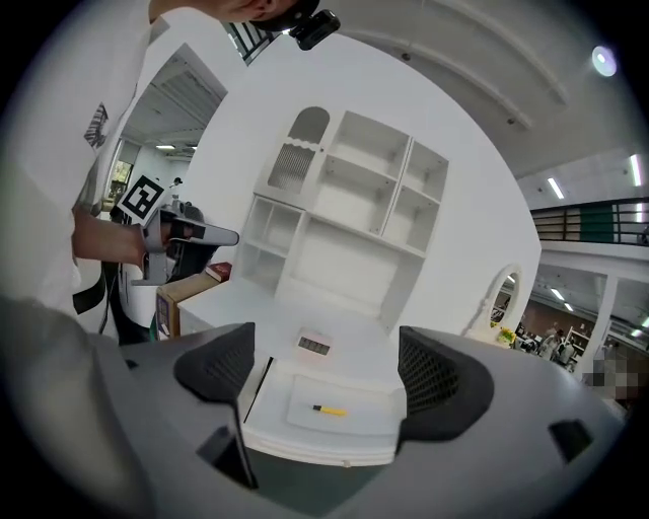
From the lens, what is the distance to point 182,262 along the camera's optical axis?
0.192 meters

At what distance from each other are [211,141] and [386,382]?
6.921 ft

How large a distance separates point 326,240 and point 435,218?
0.679 meters

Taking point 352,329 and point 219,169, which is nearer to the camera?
point 352,329

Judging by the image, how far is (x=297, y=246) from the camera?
861mm

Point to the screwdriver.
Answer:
(328, 411)

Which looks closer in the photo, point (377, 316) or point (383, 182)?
point (383, 182)

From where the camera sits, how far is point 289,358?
0.449 metres

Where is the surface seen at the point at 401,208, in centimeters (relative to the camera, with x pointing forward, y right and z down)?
(95.5, 52.3, -31.3)

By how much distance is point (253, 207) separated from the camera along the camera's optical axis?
737 millimetres

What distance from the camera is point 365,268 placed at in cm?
102.1

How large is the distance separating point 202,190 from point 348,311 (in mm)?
1574

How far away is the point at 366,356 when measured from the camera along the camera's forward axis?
589mm

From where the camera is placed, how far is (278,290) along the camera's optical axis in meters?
0.793

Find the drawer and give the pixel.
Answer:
(360, 433)

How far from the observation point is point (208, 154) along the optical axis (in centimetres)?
106.3

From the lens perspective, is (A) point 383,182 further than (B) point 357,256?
No

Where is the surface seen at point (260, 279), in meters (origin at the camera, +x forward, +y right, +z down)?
(0.964, -0.424, 0.166)

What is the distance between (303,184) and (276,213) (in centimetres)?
36.3
